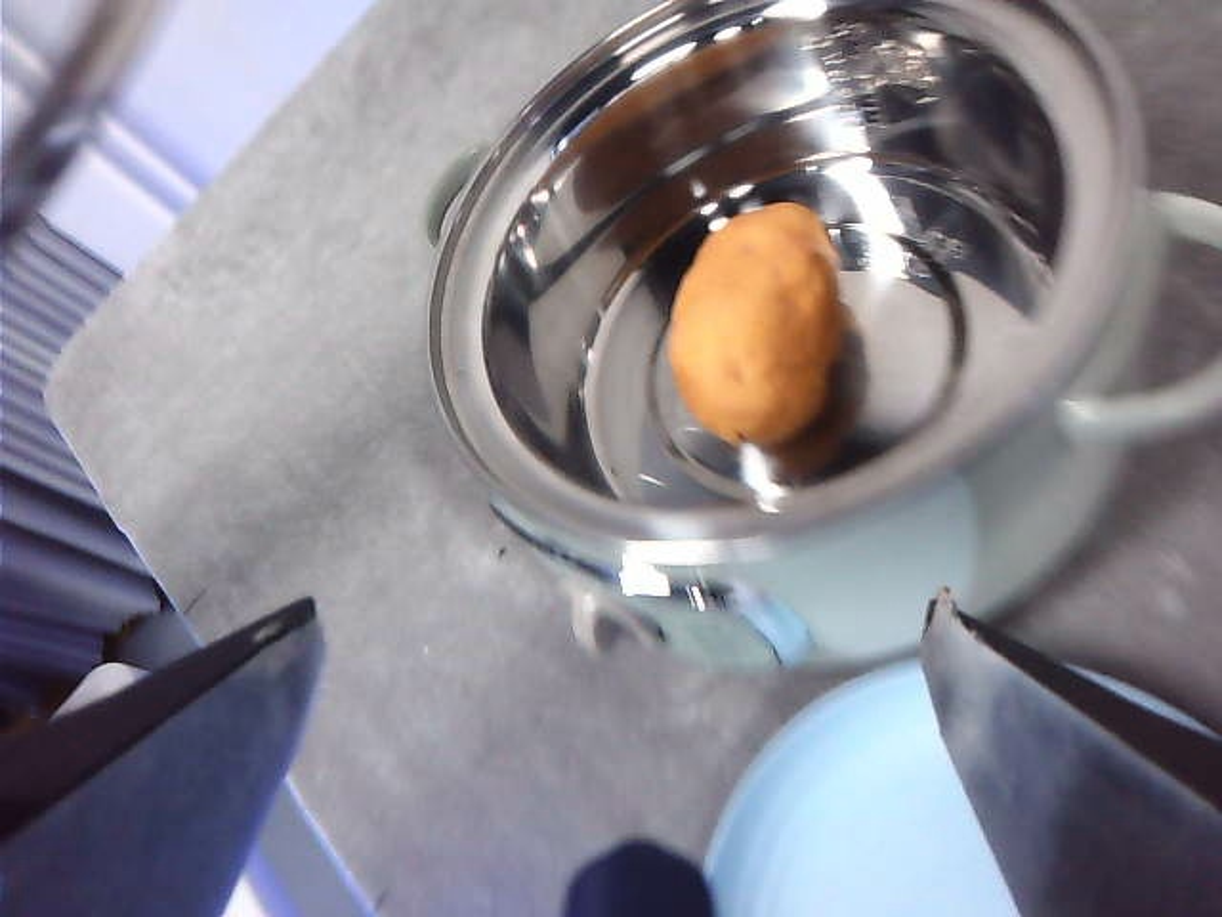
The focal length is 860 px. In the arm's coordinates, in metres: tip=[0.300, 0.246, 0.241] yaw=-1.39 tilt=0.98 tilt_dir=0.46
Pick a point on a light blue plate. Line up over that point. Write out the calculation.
Light blue plate: pixel (850, 820)
Where the gripper would land: (851, 838)
Gap right in the picture: about 0.000 m
Gap up in the picture: about 0.006 m
Picture right, in the arm's axes = (cos(yaw), sin(yaw)) = (cos(-1.39), sin(-1.39)) = (0.180, -0.984)
Picture up, in the arm's axes = (-sin(yaw), cos(yaw)) = (0.984, 0.180)
Move = gap right * picture right + gap up * picture up = 0.000 * (0.180, -0.984) + 0.006 * (0.984, 0.180) = (0.006, 0.001) m
New position = tip + move = (0.300, 0.246) + (0.006, 0.001) = (0.306, 0.247) m
Length of the move = sqrt(0.006^2 + 0.001^2) = 0.006 m
Lined up before moving (within 0.02 m)? 0.006 < 0.02, so yes
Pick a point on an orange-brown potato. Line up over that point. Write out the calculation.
Orange-brown potato: pixel (757, 323)
Where the gripper would land: (851, 838)
Gap right in the picture: about 0.003 m
Gap up in the picture: about 0.153 m
Picture right, in the arm's axes = (cos(yaw), sin(yaw)) = (cos(-1.39), sin(-1.39)) = (0.180, -0.984)
Picture up, in the arm's axes = (-sin(yaw), cos(yaw)) = (0.984, 0.180)
Move = gap right * picture right + gap up * picture up = 0.003 * (0.180, -0.984) + 0.153 * (0.984, 0.180) = (0.151, 0.025) m
New position = tip + move = (0.300, 0.246) + (0.151, 0.025) = (0.451, 0.271) m
Length of the move = sqrt(0.151^2 + 0.025^2) = 0.153 m
Lined up before moving (within 0.02 m)? 0.153 >= 0.02, so no
